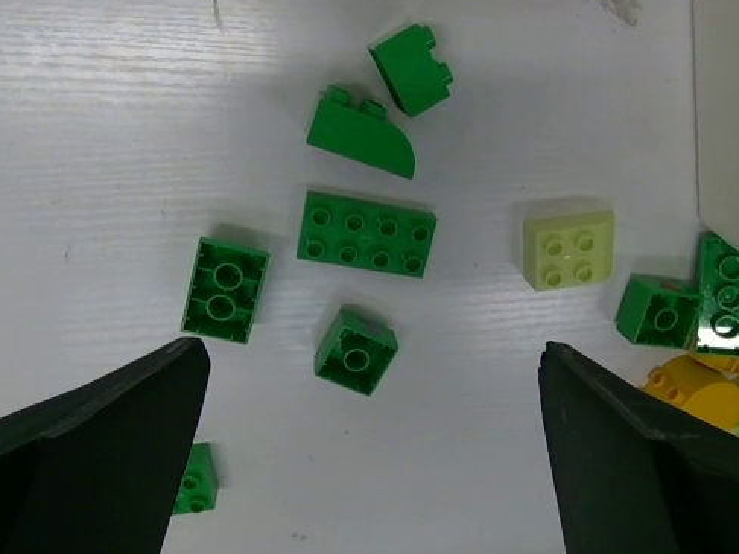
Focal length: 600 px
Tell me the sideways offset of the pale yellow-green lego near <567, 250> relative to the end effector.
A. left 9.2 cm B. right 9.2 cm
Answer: B
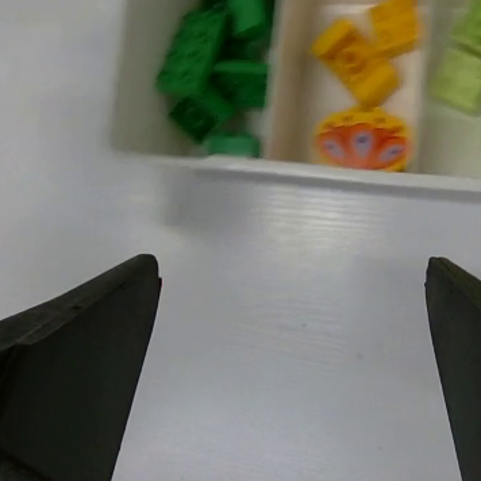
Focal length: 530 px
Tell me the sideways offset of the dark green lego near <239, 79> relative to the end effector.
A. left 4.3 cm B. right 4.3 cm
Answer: A
